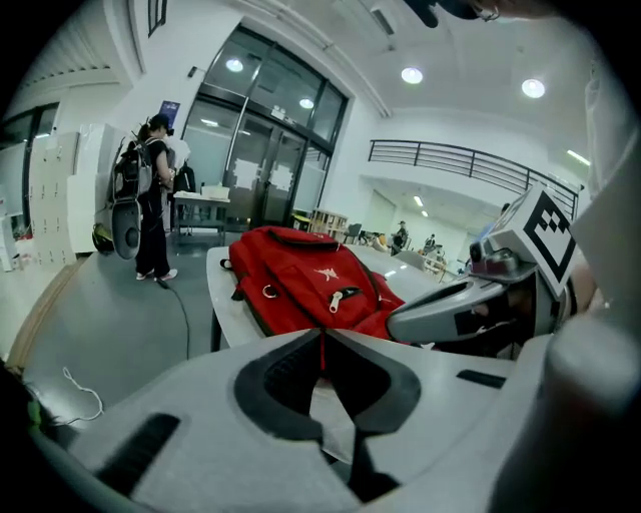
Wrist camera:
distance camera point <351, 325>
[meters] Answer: 0.25m
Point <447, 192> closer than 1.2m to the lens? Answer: no
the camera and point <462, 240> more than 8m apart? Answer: no
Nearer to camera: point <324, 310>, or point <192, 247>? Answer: point <324, 310>
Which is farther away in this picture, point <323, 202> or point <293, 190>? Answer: point <323, 202>
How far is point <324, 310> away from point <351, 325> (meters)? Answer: 0.06m
